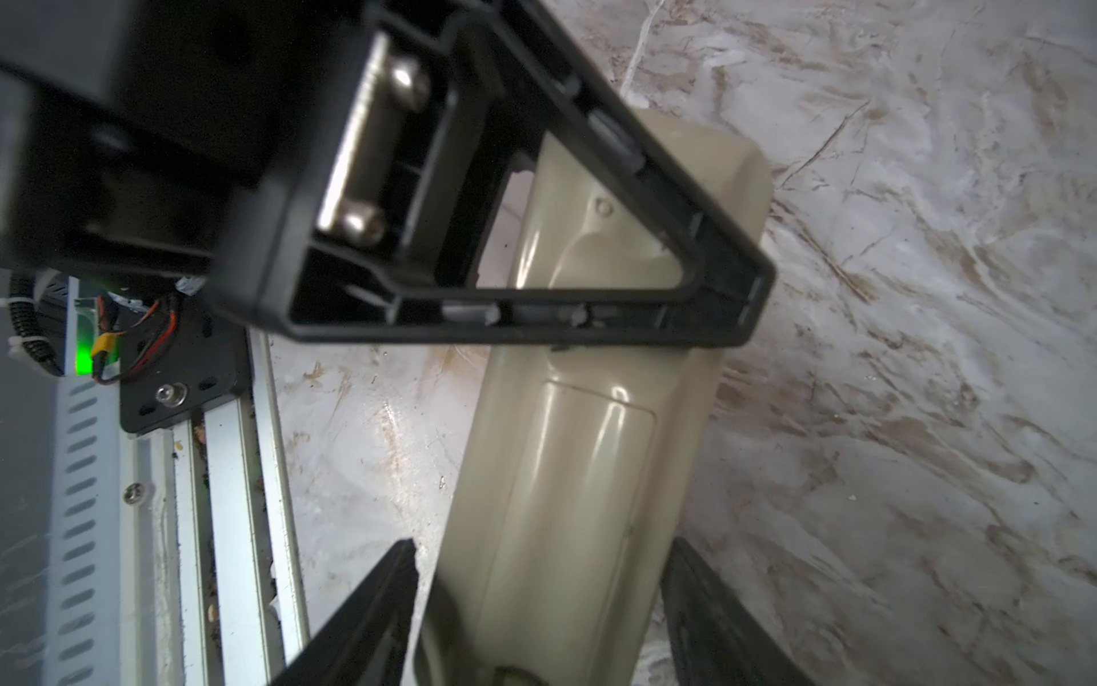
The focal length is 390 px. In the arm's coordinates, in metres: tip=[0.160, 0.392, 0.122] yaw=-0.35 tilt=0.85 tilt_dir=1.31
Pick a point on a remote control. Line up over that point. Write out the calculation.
Remote control: at (570, 475)
Where the gripper would land: (535, 558)
Offset right in the picture ≈ 0.009 m
Offset up in the picture ≈ 0.016 m
Picture right, in the arm's axes = (cos(yaw), sin(yaw)) = (cos(-0.35), sin(-0.35)) = (0.939, -0.343)
Picture up, in the arm's axes = (-sin(yaw), cos(yaw)) = (0.343, 0.939)
Move = offset right · picture right + offset up · picture up = 0.009 · (0.939, -0.343) + 0.016 · (0.343, 0.939) = (0.014, 0.012) m
New position = tip + move = (0.160, 0.392) + (0.014, 0.012) = (0.174, 0.404) m
Distance to move = √(0.014² + 0.012²) = 0.018 m
Lined up before moving (within 0.02 m)? 0.018 < 0.02, so yes
